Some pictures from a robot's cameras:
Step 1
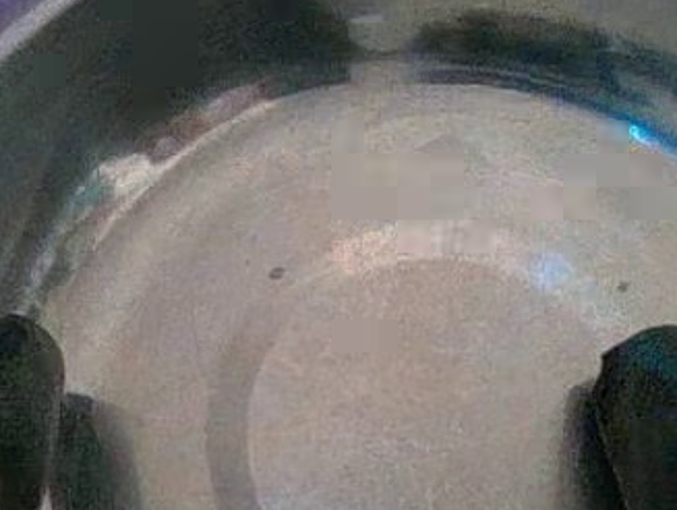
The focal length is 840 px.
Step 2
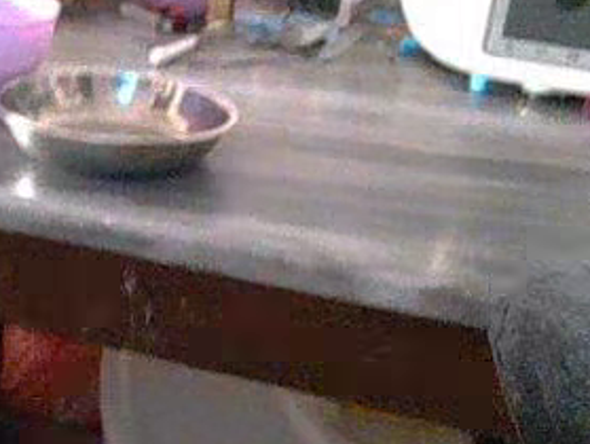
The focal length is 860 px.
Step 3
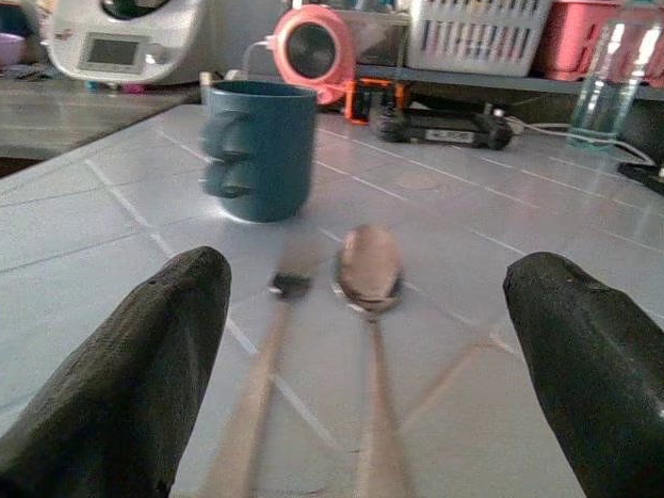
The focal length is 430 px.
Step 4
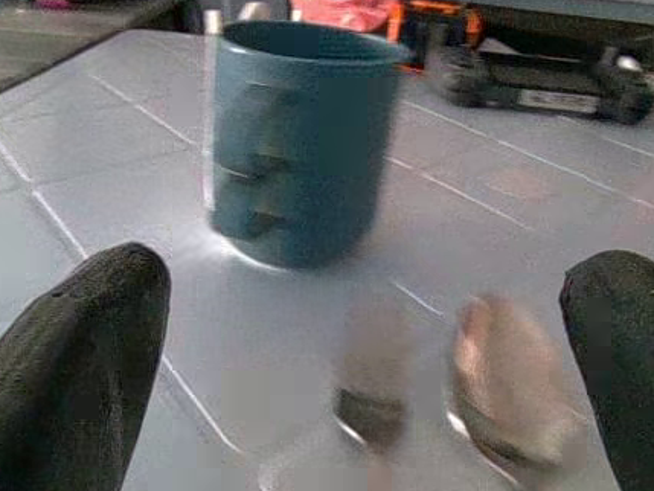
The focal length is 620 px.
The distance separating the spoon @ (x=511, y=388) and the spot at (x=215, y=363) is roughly 3.7 inches.
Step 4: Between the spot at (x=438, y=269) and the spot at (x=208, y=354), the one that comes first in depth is the spot at (x=208, y=354).
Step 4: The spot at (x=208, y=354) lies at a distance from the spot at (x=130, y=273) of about 4.8 inches.
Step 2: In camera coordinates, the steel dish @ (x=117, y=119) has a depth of 19.9 inches.
